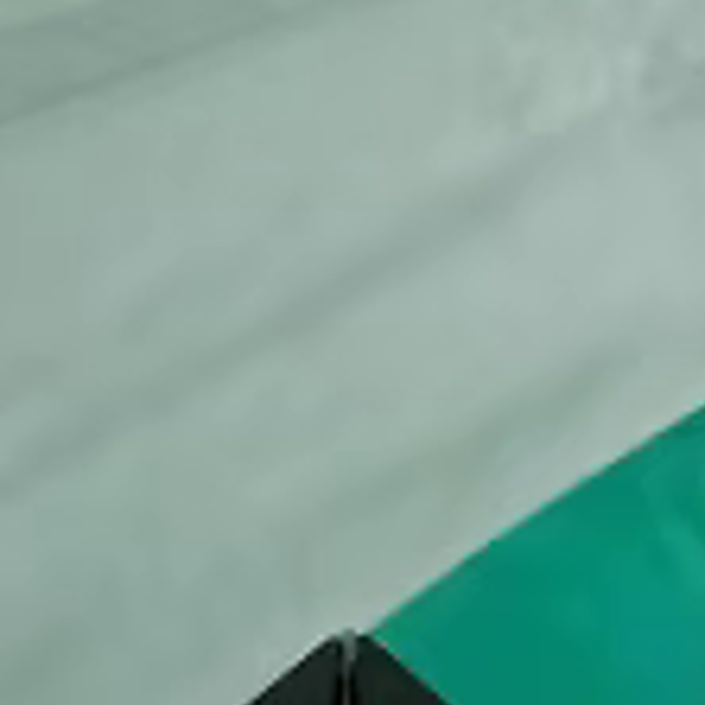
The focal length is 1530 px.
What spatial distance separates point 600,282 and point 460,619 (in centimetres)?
8.4

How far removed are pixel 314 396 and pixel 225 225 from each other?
0.042 m

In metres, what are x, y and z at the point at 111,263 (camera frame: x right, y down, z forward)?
(-0.042, -0.015, 0.266)

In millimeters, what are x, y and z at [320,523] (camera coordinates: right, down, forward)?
(-6, 35, 308)

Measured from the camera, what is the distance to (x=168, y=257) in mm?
273

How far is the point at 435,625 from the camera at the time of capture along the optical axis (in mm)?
346

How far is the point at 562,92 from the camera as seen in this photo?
0.329 meters

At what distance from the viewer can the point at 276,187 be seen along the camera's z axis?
11.26 inches

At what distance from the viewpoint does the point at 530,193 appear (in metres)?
0.333

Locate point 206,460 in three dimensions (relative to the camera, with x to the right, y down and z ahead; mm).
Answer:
(-28, 20, 288)

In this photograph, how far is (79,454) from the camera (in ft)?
0.887

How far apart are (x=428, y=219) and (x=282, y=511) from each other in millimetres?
67

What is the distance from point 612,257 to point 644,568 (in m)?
0.087

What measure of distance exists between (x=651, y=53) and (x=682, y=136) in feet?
0.082

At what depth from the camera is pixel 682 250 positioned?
367 millimetres

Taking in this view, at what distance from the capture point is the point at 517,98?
32.1 centimetres

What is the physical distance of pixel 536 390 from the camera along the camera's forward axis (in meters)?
0.341
